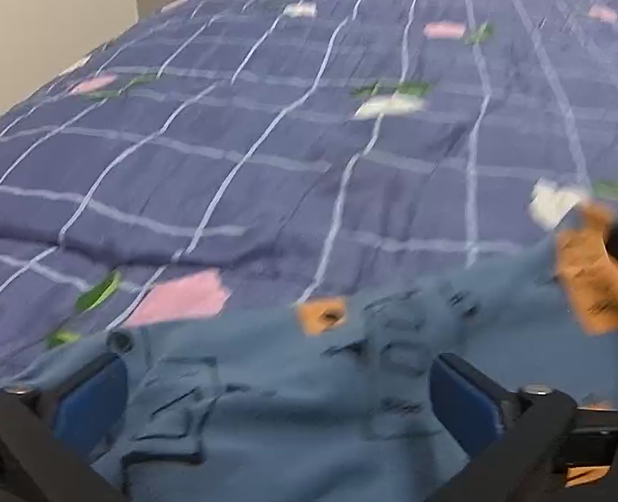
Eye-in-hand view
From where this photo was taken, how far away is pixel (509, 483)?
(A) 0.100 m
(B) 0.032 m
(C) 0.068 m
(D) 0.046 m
C
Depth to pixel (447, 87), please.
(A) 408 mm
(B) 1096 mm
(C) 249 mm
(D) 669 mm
A
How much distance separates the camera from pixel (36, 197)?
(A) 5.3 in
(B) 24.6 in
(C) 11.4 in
C
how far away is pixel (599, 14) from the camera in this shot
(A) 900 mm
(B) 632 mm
B
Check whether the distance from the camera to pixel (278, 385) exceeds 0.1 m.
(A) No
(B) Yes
B
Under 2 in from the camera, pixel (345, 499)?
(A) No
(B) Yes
A
